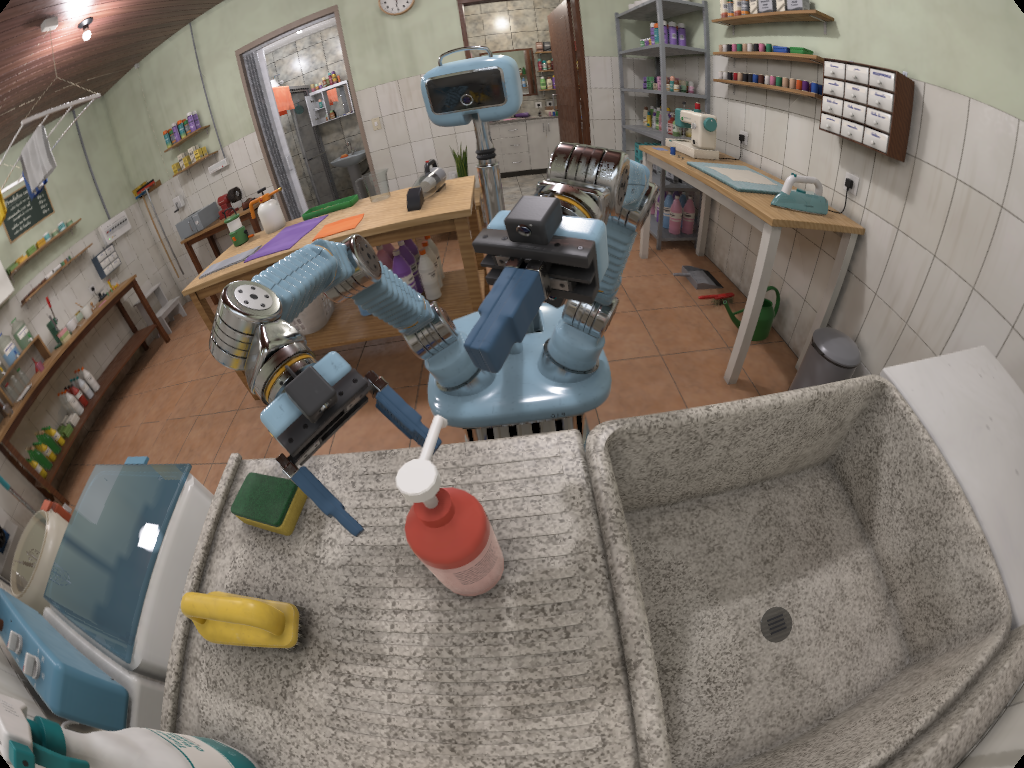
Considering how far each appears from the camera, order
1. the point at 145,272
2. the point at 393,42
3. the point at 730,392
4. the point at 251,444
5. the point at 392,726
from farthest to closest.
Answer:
the point at 145,272 → the point at 393,42 → the point at 251,444 → the point at 730,392 → the point at 392,726

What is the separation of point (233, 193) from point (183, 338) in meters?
1.495

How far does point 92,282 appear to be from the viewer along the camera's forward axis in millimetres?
2026

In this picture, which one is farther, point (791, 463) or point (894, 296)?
point (894, 296)

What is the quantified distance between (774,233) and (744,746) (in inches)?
56.58

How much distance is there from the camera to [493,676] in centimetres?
26.3

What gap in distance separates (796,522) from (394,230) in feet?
5.006

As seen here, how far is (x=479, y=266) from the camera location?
2.018 meters

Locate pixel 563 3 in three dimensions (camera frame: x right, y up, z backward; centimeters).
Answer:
(44.2, 326.8, -208.1)

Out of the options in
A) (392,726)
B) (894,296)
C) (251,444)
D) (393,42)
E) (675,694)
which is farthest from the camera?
(393,42)

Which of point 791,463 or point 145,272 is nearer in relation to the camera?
point 791,463

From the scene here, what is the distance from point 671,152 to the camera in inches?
68.55

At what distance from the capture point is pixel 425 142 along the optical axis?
2.790m

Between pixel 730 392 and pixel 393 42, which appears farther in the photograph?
pixel 393 42

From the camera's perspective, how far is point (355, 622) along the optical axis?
0.305m

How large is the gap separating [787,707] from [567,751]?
0.398 m

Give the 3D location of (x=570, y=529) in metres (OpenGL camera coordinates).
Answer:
(0.059, -0.147, -0.362)

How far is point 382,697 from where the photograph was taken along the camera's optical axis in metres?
0.249

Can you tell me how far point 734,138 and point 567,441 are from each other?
241.3 centimetres

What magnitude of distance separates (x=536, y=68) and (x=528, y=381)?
5.161 m

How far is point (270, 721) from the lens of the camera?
8.56 inches

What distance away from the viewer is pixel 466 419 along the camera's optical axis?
959 millimetres

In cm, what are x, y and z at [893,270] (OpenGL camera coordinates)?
(147.2, 43.8, -89.1)
